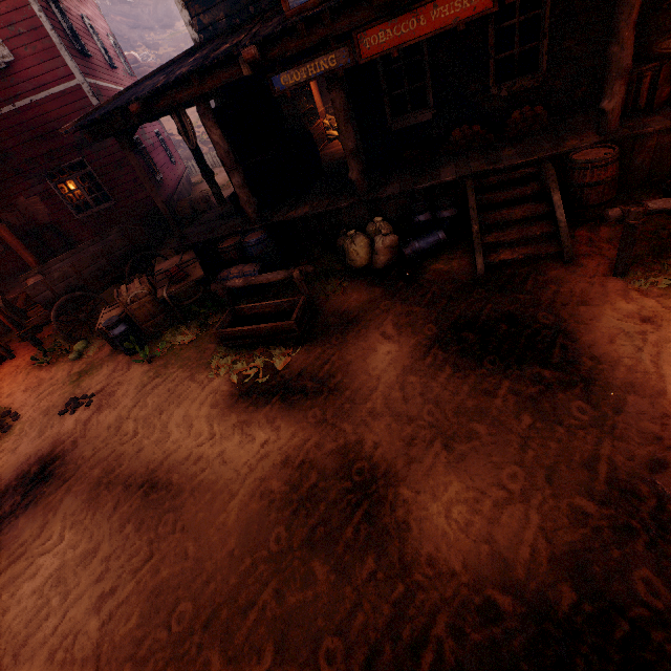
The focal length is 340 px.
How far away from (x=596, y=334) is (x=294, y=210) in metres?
5.91

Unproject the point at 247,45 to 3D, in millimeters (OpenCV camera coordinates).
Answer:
(-1306, -4324, 5004)

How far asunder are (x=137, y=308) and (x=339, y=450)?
531 centimetres

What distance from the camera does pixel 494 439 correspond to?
3254 millimetres

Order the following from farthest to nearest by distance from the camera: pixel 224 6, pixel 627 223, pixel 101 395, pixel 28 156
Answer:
pixel 28 156 > pixel 224 6 > pixel 101 395 > pixel 627 223

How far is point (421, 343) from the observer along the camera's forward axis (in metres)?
4.53

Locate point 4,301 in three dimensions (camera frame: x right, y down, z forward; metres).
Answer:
(-7.48, -0.77, 7.59)

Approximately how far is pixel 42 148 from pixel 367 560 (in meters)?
14.3

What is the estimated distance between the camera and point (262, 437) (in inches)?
163

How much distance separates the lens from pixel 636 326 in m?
3.68

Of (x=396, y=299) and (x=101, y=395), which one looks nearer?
(x=396, y=299)

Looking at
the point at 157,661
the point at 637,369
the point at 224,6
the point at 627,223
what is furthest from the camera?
the point at 224,6

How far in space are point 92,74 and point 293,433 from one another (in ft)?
45.7

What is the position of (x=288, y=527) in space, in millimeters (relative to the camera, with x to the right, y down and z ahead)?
(-449, 1851, 3229)

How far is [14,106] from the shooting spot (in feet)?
31.9

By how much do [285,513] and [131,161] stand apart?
7.72 meters

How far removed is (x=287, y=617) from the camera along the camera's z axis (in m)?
2.70

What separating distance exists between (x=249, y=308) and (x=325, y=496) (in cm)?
351

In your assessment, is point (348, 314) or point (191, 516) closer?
point (191, 516)

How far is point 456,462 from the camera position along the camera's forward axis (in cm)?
320

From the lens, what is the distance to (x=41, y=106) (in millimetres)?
9906

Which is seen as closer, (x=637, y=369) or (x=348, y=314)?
(x=637, y=369)

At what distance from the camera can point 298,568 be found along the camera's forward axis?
2928mm
